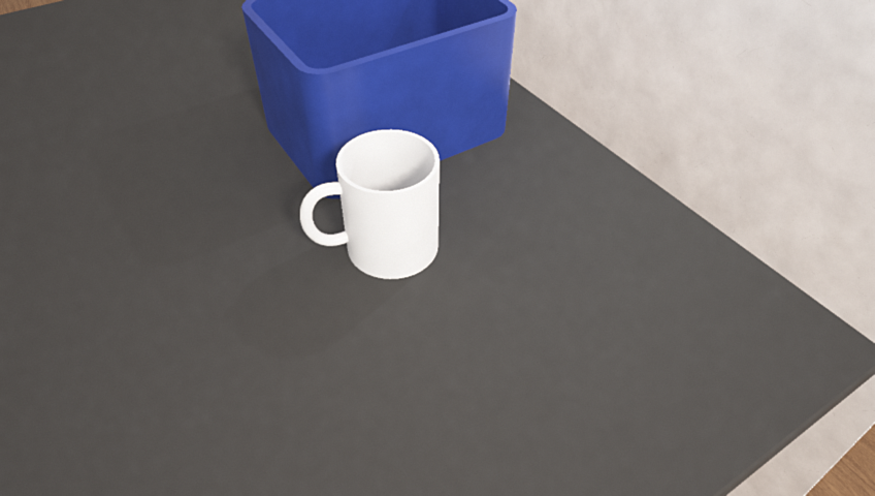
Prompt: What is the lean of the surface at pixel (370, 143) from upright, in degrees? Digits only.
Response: 0

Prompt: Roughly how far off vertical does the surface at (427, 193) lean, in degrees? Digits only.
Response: 0

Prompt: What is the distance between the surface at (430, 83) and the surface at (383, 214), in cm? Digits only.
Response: 16.7

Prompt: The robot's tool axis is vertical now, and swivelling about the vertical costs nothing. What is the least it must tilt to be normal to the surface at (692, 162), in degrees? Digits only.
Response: 90

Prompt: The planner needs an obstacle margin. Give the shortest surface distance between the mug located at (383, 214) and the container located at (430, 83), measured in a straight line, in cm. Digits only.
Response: 4.0

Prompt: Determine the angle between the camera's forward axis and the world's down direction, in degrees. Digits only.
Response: 44

